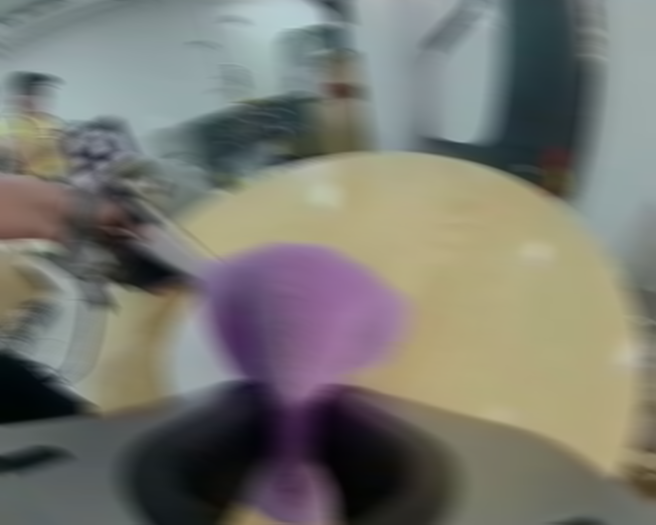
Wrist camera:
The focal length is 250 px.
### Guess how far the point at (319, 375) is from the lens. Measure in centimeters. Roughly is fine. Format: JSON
{"value_cm": 9}

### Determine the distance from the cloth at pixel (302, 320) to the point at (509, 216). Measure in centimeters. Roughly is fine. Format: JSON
{"value_cm": 29}

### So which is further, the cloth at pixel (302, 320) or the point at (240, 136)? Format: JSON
{"value": "point at (240, 136)"}

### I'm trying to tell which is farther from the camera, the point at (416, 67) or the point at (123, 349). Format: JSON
{"value": "point at (416, 67)"}

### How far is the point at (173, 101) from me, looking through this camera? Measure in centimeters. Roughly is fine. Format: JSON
{"value_cm": 216}

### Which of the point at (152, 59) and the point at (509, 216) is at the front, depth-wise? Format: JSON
{"value": "point at (509, 216)"}

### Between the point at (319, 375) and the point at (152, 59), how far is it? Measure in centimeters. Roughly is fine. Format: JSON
{"value_cm": 336}

